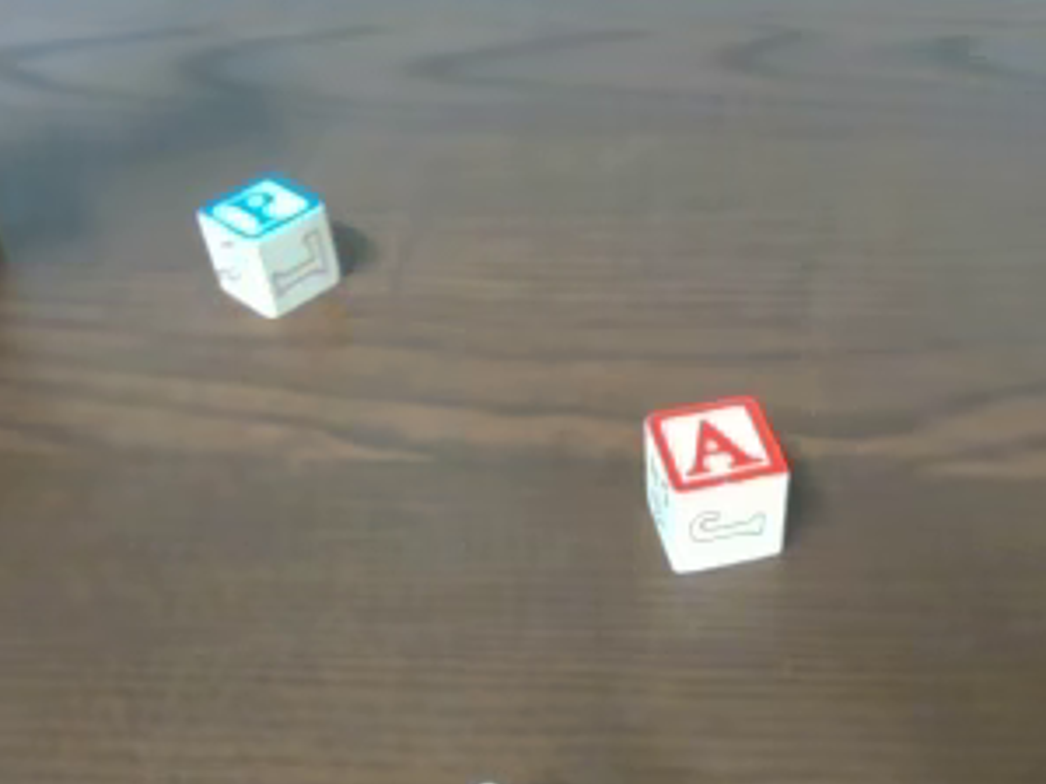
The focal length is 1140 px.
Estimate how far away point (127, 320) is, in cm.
37.0
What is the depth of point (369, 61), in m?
0.500
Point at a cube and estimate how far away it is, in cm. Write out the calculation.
Pixel: (715, 470)
Opposite edges: (701, 402), (733, 560)
Size in the image = sqrt((733 - 701)^2 + (560 - 402)^2) = 161 px
True size ≈ 4.1 cm
Depth = focal length * true size / size in the image = 1140 * 4.1 / 161 = 29.0 cm
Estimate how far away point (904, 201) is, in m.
0.418
